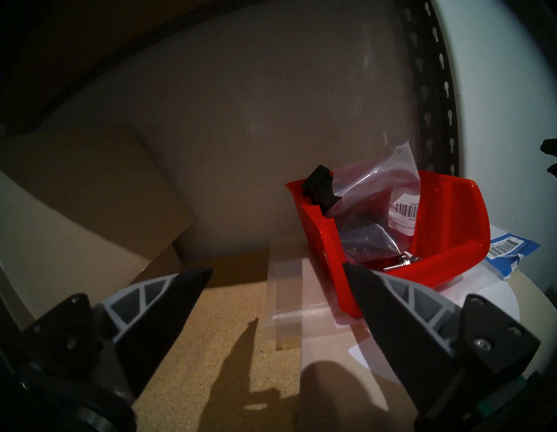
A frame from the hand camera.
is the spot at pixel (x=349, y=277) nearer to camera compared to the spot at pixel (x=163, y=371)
yes
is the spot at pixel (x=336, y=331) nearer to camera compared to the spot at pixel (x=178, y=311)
no
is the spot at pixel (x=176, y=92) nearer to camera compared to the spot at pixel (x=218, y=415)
no
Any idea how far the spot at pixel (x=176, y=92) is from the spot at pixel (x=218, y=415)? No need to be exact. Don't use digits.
three hundred eighty-one millimetres
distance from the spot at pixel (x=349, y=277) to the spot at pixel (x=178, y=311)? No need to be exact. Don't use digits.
seventy-nine millimetres
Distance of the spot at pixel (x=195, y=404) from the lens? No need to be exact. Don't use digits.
one hundred forty-one millimetres
